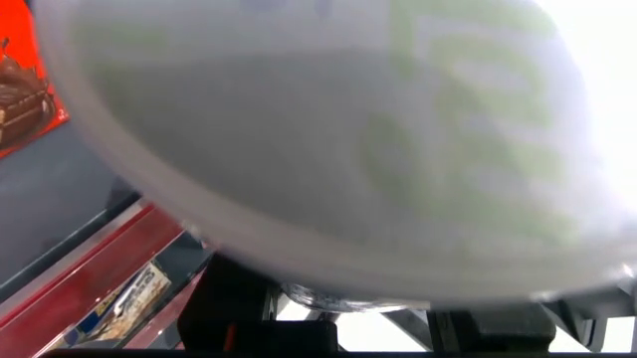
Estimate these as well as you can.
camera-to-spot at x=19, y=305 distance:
16 centimeters.
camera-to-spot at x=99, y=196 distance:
20 centimeters.
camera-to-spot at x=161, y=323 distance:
52 centimeters.
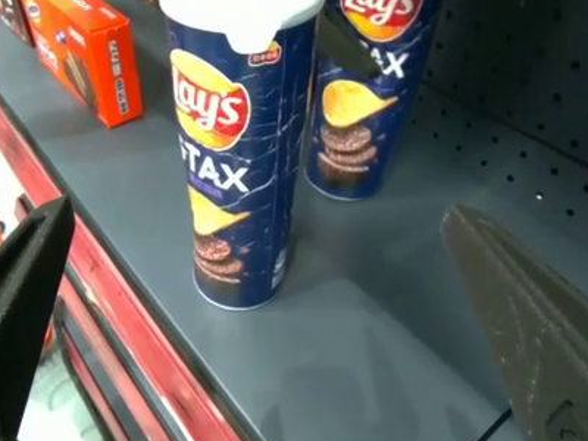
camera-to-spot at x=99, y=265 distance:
37 centimeters.
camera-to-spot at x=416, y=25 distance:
30 centimeters.
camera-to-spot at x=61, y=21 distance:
43 centimeters.
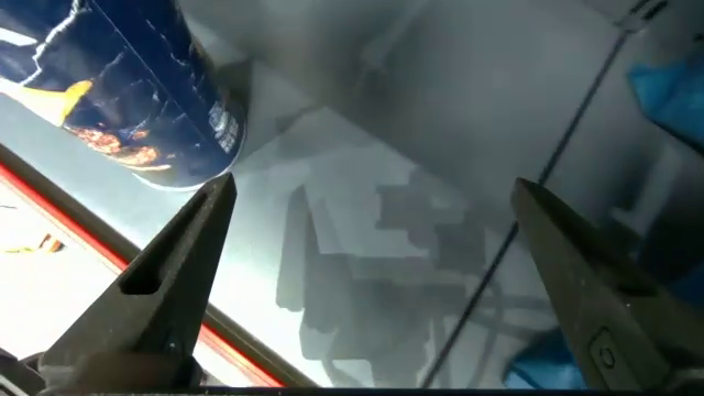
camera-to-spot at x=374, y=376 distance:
18 centimeters.
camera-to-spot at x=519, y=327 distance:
19 centimeters.
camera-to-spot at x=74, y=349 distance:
6 centimeters.
